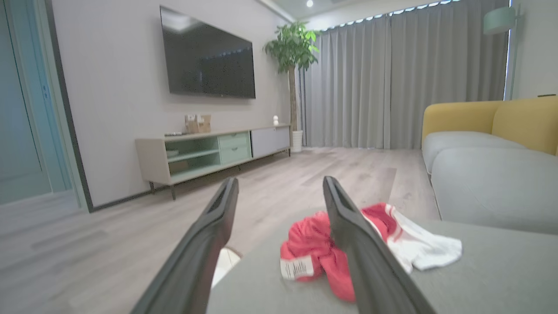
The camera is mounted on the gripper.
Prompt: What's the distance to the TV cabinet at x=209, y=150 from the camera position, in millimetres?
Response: 2031 millimetres.

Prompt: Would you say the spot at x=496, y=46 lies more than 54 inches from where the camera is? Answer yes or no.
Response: Yes.

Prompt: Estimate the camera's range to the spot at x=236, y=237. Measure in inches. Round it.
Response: 45 inches.

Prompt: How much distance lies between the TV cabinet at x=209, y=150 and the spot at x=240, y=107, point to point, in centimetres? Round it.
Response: 95 centimetres.

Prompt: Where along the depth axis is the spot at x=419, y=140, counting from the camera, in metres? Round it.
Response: 3.22 metres.

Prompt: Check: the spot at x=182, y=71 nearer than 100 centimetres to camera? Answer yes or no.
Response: No.

